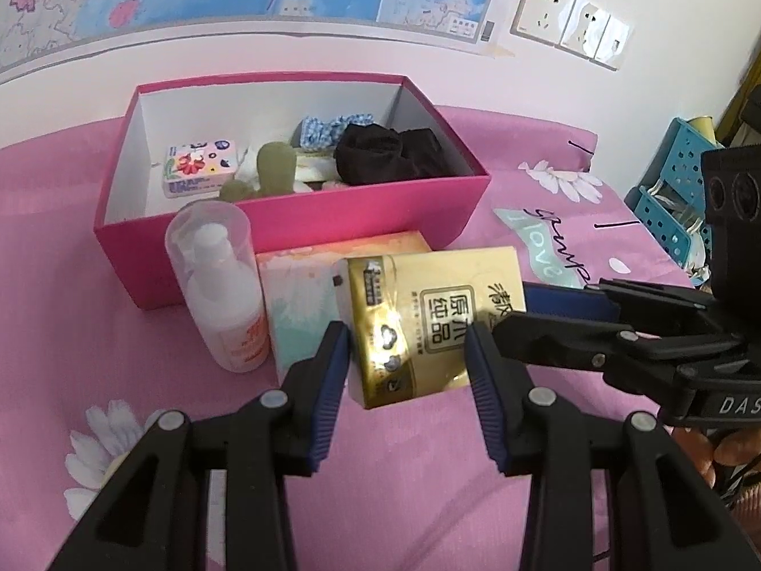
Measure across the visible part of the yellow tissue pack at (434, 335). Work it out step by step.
Physical span ≈ 4.9 cm
Edges: (424, 253), (442, 390)
Span in pixels = √((442 − 424)² + (390 − 253)²) = 138 px
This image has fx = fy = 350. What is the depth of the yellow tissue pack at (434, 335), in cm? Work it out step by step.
Depth = focal length × physical span ÷ span in pixels = 350 × 4.9 ÷ 138 = 12.4 cm
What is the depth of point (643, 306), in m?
0.14
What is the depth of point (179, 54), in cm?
26.4
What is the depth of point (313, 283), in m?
0.20
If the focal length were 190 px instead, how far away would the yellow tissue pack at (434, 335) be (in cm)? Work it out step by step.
Depth = focal length × physical span ÷ span in pixels = 190 × 4.9 ÷ 138 = 6.7 cm
